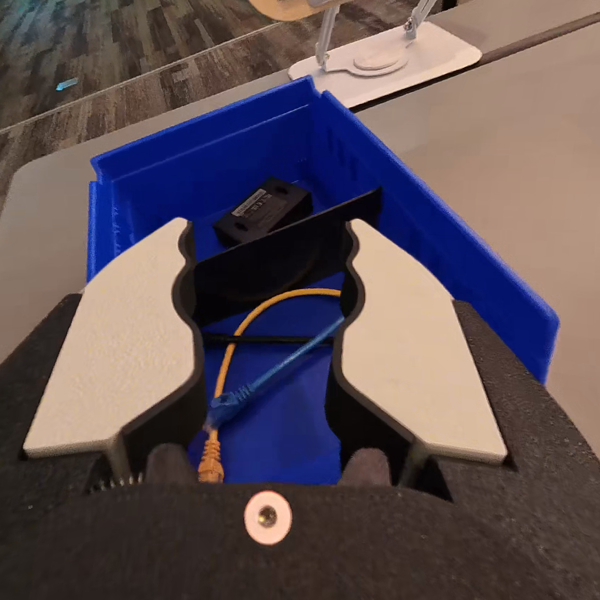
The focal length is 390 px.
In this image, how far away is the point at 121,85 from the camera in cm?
235.4

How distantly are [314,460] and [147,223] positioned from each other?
264 millimetres

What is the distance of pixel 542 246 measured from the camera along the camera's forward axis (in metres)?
0.313

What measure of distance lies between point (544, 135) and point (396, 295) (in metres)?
0.391

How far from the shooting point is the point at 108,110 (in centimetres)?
217.7

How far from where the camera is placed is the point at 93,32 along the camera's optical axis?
316.3 cm

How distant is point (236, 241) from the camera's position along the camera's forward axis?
33.7 centimetres

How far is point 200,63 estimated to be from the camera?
2.287 m

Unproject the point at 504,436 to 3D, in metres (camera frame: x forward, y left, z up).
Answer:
(0.070, -0.033, -0.021)

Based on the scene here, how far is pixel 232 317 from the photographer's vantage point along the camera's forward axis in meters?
0.321

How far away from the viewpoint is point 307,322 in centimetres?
30.8

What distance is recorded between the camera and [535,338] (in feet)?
0.618

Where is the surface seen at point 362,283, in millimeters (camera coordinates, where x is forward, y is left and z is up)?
(99, -15, 5)

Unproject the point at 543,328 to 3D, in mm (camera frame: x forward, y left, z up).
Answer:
(181, -105, -10)

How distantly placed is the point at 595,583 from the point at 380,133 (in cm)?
43.6
